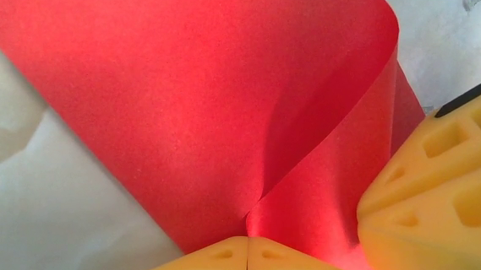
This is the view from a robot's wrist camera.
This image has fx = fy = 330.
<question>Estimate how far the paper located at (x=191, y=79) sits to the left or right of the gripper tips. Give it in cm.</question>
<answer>1.5 centimeters left</answer>
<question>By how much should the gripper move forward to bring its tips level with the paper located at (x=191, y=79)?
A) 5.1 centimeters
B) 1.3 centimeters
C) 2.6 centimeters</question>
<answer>B</answer>
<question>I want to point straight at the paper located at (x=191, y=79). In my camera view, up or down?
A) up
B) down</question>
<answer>A</answer>
